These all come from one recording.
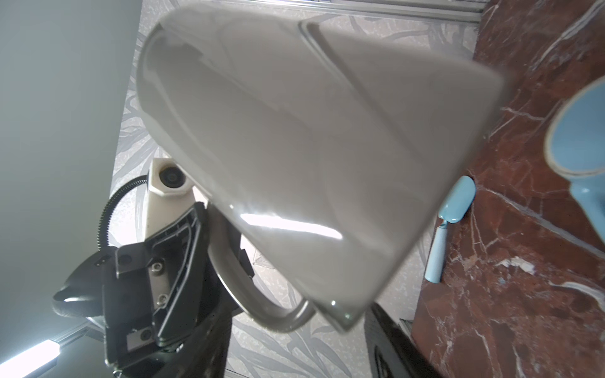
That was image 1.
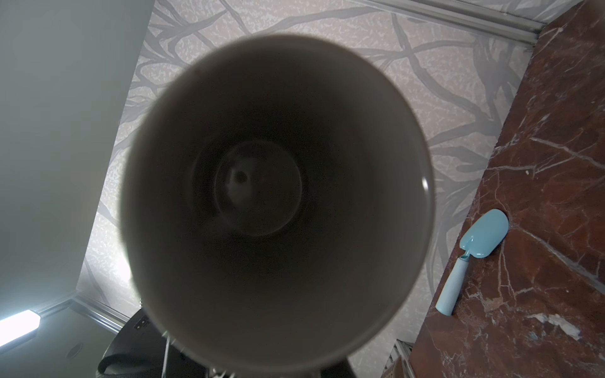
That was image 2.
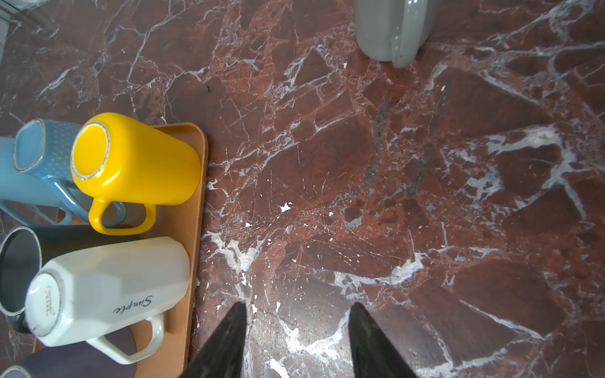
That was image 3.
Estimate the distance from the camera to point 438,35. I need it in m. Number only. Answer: 0.216
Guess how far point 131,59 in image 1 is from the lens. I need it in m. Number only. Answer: 0.678
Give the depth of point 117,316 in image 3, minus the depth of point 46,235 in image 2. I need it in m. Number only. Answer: -0.368
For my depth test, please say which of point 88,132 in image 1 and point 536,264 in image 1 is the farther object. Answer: point 88,132 in image 1
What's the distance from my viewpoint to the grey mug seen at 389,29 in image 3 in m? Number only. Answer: 0.188
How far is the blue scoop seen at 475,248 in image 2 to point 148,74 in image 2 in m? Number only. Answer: 0.888
